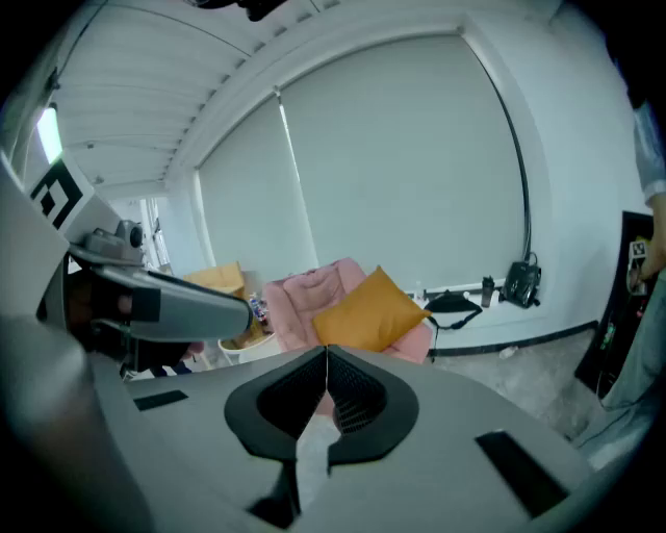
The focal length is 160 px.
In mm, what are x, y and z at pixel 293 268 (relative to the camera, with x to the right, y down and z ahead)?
(-365, 14, 1522)

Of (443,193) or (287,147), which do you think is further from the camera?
(287,147)

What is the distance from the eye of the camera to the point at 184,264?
7.171 ft

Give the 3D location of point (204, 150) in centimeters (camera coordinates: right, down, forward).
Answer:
(-160.8, -147.9, 139.5)

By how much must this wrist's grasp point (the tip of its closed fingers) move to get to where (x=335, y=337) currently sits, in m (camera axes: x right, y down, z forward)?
(0.030, 0.304, 0.641)

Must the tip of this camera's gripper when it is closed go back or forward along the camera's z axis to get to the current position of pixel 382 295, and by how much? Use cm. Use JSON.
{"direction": "forward", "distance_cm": 63.4}

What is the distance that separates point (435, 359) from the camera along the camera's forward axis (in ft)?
3.379

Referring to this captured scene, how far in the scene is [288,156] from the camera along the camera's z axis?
1179 mm

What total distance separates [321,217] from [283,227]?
396mm

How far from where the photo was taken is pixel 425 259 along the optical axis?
1.087 m

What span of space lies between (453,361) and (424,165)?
1.500 m

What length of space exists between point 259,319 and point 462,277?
1.712 metres

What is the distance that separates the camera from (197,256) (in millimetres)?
1917

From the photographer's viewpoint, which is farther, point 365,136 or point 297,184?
point 297,184

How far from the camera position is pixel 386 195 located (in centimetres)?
104.1

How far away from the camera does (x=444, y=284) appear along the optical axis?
1.084 metres

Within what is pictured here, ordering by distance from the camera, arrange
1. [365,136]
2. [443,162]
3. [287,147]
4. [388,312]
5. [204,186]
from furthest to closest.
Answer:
[204,186] > [287,147] > [365,136] > [443,162] > [388,312]

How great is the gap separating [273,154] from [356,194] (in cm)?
87.9

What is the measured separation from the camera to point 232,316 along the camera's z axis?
0.095 meters

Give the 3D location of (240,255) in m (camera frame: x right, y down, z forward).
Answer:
(-1.092, -0.135, 1.753)

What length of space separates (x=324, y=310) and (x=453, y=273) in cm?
101.4

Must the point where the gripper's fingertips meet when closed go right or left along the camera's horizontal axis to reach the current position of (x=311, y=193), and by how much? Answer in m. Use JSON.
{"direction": "left", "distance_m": 0.153}

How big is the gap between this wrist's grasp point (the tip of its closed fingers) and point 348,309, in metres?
0.710

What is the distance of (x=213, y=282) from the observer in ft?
5.978

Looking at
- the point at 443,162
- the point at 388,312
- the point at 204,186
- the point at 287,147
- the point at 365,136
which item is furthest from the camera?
the point at 204,186

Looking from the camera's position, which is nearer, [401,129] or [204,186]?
[401,129]

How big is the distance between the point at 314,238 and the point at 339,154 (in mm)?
711
